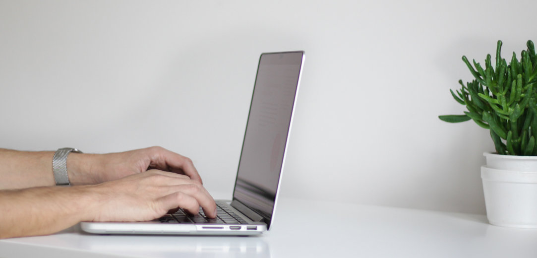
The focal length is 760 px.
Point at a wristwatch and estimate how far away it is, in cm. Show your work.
Position in the image: (62, 165)
Opposite edges: (59, 185), (64, 148)
Apparent size = √((64 - 59)² + (185 - 148)²) = 37 px
Real size ≈ 5.5 cm
Distance = focal length · real size / apparent size = 760 · 5.5 / 37 = 113.0 cm
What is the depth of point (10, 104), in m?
1.440
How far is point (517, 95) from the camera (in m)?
0.953
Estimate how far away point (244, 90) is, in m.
1.260
